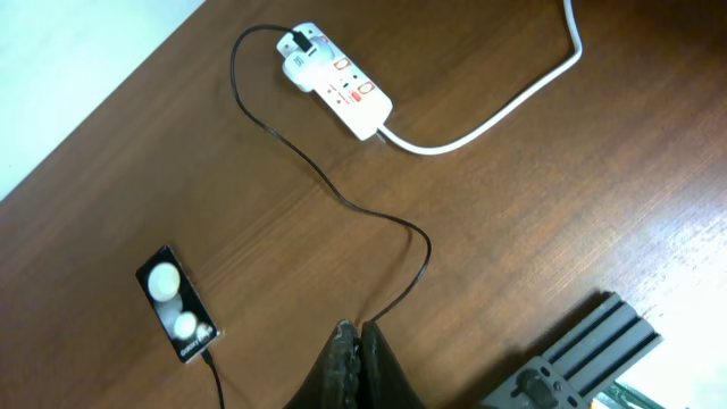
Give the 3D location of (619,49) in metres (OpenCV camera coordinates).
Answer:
(0.320, -0.190, 0.451)

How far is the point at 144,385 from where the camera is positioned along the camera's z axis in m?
0.52

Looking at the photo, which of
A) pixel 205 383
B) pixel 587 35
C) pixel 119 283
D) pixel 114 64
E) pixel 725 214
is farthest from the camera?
pixel 114 64

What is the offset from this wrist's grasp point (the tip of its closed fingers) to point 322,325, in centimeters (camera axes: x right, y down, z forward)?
(-4.9, 12.2, 37.9)

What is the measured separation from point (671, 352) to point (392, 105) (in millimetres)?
424

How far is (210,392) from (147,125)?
17.24 inches

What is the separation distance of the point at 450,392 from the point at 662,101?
1.376 feet

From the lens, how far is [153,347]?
0.53 metres

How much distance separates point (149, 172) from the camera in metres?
0.60

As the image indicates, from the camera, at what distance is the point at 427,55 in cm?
51.4

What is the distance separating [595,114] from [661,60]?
9.8 cm

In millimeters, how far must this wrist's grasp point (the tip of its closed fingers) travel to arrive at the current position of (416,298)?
372

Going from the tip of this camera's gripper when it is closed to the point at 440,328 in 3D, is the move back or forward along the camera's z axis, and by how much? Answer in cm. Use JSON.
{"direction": "forward", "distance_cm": 34.3}

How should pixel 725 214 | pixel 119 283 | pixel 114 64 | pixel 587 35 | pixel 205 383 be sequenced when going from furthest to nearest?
pixel 114 64, pixel 119 283, pixel 205 383, pixel 587 35, pixel 725 214

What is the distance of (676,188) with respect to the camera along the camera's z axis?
407mm

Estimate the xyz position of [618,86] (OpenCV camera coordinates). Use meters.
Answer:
(0.313, -0.141, 0.442)

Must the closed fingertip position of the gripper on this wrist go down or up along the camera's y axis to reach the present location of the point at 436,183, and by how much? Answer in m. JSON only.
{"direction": "up", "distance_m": 0.061}

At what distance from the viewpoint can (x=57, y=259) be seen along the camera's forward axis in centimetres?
61.1

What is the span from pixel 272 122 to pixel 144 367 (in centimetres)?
40.1

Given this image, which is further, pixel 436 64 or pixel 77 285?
pixel 77 285

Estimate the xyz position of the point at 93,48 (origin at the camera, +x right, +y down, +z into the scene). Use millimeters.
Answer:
(-428, -249, 586)

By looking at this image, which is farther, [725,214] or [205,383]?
[205,383]

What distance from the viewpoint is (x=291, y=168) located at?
0.53m

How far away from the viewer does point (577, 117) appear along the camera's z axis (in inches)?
17.60

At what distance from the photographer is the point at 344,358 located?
0.07 metres

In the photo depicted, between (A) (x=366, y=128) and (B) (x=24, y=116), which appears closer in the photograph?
(A) (x=366, y=128)

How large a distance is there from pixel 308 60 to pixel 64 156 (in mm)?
503
